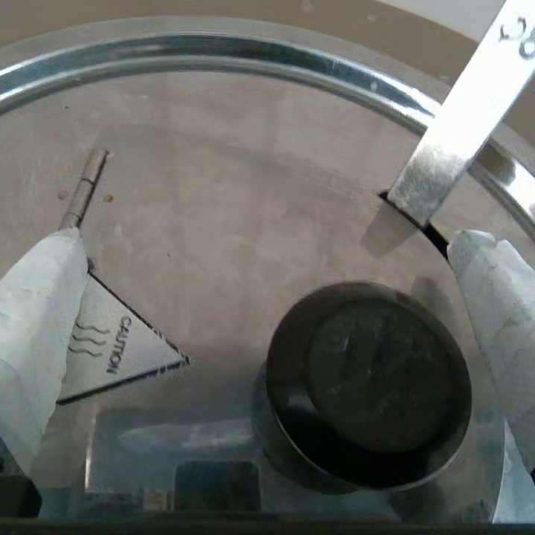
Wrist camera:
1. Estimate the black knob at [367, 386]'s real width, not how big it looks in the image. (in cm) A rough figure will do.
around 4 centimetres
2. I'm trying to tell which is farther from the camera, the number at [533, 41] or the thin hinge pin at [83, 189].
the thin hinge pin
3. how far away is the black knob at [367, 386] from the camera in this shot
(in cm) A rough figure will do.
around 10 centimetres
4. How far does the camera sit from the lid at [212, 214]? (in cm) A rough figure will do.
around 14 centimetres
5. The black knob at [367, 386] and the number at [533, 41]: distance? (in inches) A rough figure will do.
around 4 inches
